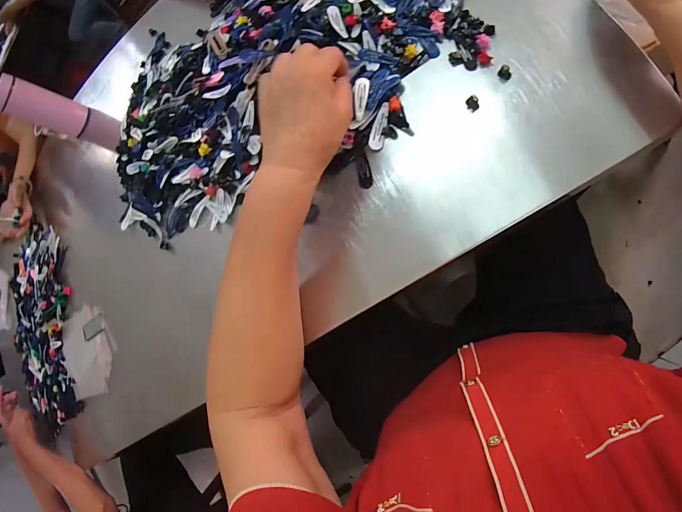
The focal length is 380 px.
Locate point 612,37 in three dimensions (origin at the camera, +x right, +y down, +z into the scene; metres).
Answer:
(0.273, -0.245, 0.282)

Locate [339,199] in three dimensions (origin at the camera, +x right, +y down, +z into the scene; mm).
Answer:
(-2, -54, 366)

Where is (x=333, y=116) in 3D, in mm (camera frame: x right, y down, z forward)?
(-10, -111, 295)

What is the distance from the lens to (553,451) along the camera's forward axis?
0.670 ft

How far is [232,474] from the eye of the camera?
25.8cm

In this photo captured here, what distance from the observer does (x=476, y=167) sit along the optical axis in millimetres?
1017

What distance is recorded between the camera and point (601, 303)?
1.290 ft

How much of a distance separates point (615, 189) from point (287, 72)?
1.02 metres

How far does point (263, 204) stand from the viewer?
0.29 metres

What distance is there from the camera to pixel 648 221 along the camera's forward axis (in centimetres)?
84.6

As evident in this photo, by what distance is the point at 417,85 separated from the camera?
3.459ft

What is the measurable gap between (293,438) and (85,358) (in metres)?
0.44

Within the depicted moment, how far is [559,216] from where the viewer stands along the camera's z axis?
43.1cm

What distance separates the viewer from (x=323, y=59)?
30.1 cm
